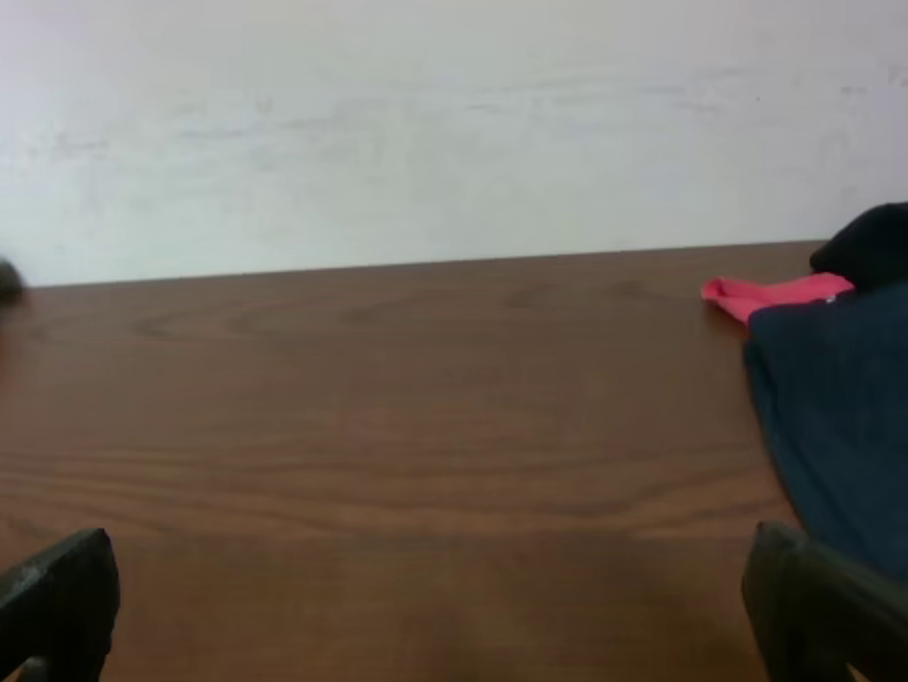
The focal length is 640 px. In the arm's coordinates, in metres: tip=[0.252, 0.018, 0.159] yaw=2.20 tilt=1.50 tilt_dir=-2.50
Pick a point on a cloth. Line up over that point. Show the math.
Cloth: pixel (739, 296)
Going straight down, the gripper lands: below the picture
Gap right in the picture: about 0.211 m
Gap up in the picture: about 0.365 m
Picture right, in the arm's axes = (cos(yaw), sin(yaw)) = (cos(2.20), sin(2.20)) = (-0.589, 0.808)
Picture up, in the arm's axes = (-sin(yaw), cos(yaw)) = (-0.808, -0.589)
Move = gap right * picture right + gap up * picture up = 0.211 * (-0.589, 0.808) + 0.365 * (-0.808, -0.589) = (-0.419, -0.044) m
New position = tip + move = (0.252, 0.018) + (-0.419, -0.044) = (-0.167, -0.026) m
Length of the move = sqrt((-0.419)^2 + (-0.044)^2) = 0.421 m
Lined up to begin with (within 0.02 m)? 0.421 >= 0.02, so no
